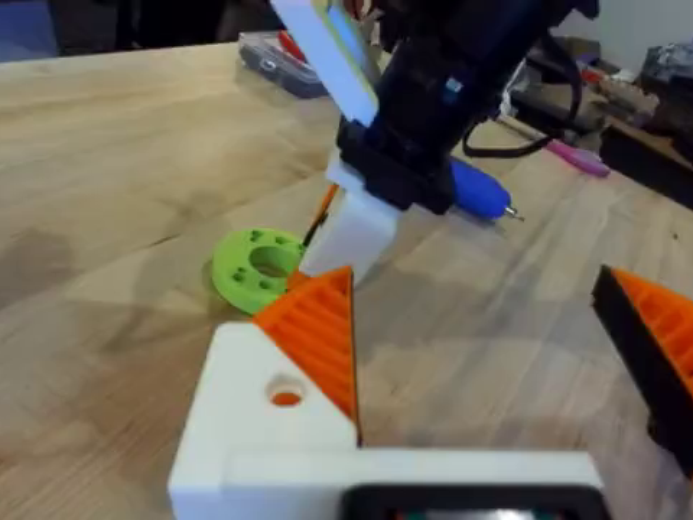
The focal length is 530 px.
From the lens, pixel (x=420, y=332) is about 16.5 inches away.
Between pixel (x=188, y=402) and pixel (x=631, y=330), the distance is 9.6 inches.
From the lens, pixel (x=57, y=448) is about 10.5 inches away.
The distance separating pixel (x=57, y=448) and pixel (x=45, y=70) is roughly 18.2 inches.
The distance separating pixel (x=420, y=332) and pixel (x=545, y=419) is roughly 4.4 inches.
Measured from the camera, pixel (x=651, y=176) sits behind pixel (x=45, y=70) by 44.3 inches.
